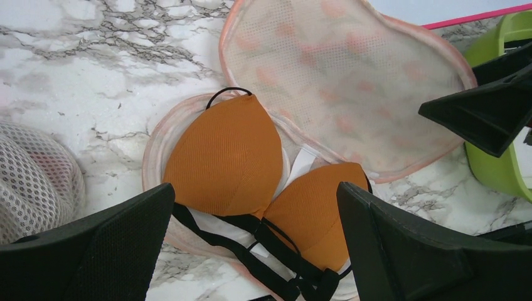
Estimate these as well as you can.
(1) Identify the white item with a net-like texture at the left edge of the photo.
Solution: It looks like a white mesh laundry bag.
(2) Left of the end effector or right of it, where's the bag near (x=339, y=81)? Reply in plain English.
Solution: From the hand's current position, the bag near (x=339, y=81) is to the right.
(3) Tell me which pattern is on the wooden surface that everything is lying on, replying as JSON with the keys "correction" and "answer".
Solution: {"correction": "The surface doesn't look wooden; it looks like marble.", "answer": "grey veins on white"}
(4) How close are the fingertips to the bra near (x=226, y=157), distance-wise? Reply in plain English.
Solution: Measured at the fingertips, my distance to the bra near (x=226, y=157) is 12.0 cm.
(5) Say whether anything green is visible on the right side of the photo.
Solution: Yes, a light green object.
